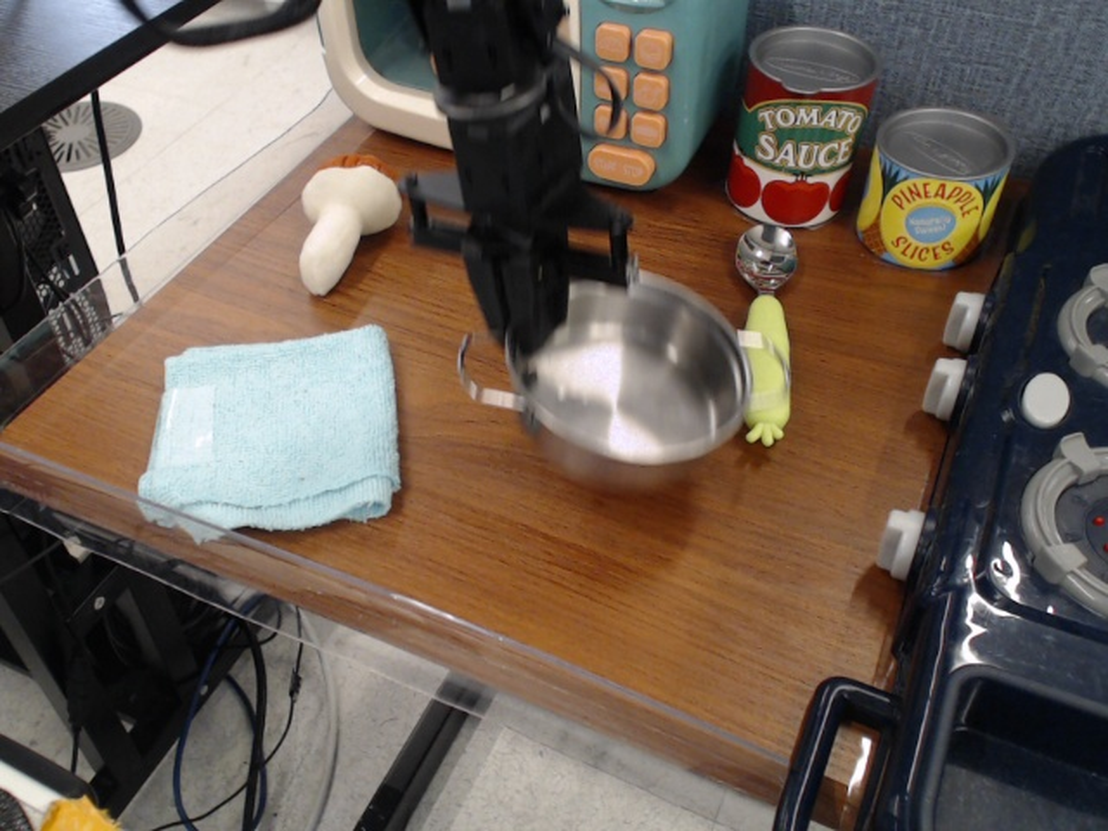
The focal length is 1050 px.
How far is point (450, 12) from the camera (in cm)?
34.5
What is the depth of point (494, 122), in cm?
36.6
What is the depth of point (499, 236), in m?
0.411
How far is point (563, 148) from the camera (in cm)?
39.9
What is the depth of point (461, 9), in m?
0.343
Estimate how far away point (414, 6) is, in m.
0.351
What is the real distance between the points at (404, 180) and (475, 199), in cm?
4.0
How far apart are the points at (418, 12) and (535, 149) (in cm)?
6.2
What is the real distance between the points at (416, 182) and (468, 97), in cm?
6.2
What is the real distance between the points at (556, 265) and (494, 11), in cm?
9.9
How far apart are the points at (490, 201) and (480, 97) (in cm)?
4.2
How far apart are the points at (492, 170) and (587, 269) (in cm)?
5.1
